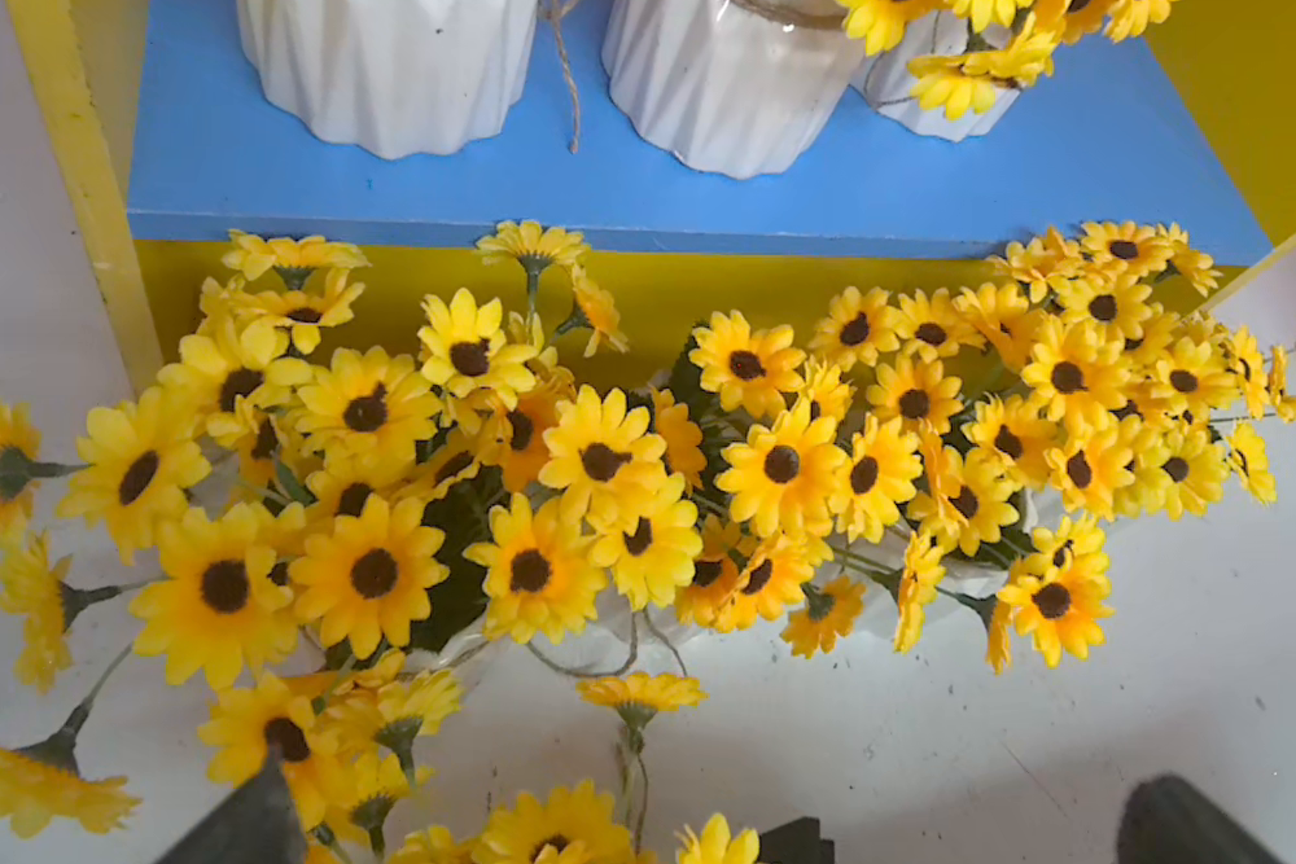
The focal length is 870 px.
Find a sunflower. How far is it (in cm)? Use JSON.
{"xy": [143, 454], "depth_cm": 20.1}
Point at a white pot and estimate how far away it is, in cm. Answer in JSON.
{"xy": [393, 55], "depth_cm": 24.4}
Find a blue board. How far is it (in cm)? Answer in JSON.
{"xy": [1102, 152], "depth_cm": 42.7}
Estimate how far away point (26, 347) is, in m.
0.346
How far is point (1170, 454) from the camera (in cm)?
35.1
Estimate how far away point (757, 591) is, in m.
0.262
